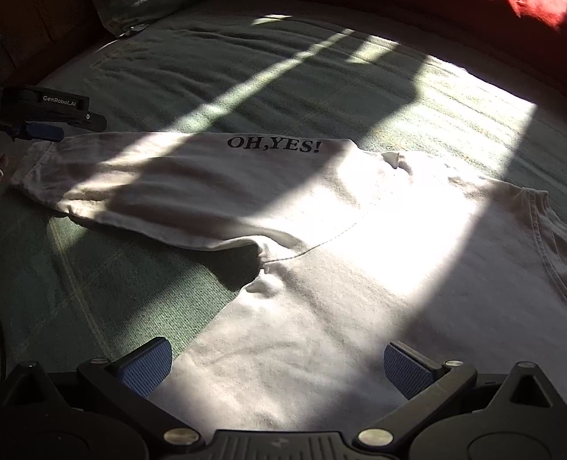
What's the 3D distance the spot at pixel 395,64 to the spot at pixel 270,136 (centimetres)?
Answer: 23.3 centimetres.
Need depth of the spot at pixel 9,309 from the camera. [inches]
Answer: 9.0 inches.
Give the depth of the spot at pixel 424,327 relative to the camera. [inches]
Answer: 7.3 inches.
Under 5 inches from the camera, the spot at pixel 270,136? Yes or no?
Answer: No.
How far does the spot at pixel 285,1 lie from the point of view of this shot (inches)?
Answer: 25.1 inches.
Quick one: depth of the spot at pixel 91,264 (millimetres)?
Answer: 247 millimetres.
